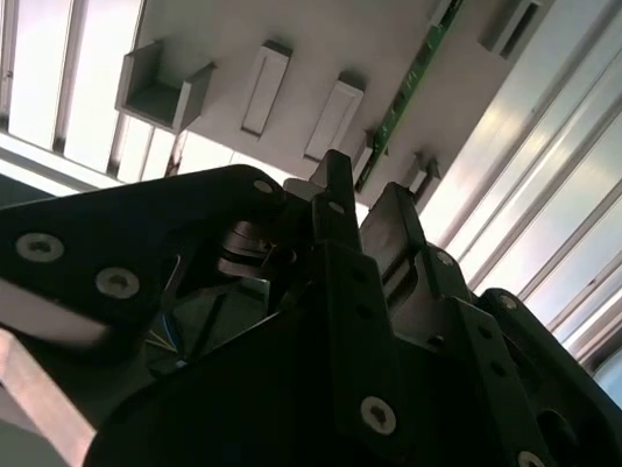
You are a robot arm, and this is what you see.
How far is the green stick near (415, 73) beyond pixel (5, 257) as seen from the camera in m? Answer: approximately 0.188 m
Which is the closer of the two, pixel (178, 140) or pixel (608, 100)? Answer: pixel (608, 100)
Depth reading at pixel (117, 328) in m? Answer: approximately 0.069 m
